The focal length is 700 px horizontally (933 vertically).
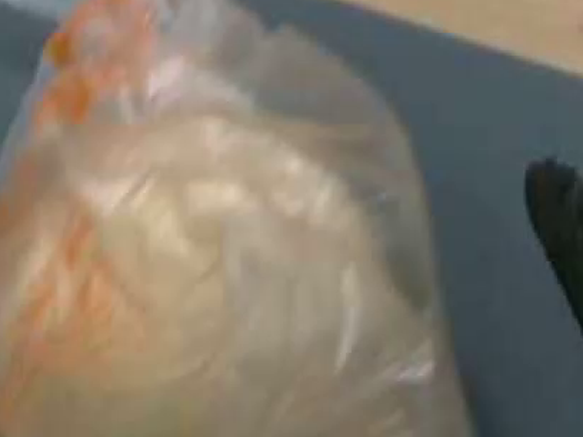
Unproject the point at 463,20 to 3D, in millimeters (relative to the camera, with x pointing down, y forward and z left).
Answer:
(-46, 225, -52)

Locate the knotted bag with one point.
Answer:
[195,340]

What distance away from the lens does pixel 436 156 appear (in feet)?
0.622

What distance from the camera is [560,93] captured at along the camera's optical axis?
205 mm

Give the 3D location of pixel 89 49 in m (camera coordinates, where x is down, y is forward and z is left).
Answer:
(-0.025, 0.133, 0.040)

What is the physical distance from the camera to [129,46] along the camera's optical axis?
0.433ft

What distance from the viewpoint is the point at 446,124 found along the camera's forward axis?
0.196 metres

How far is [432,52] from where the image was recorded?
21.2 centimetres

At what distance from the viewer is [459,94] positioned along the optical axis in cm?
20.3

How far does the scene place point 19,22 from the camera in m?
0.214

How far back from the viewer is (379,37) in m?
0.215
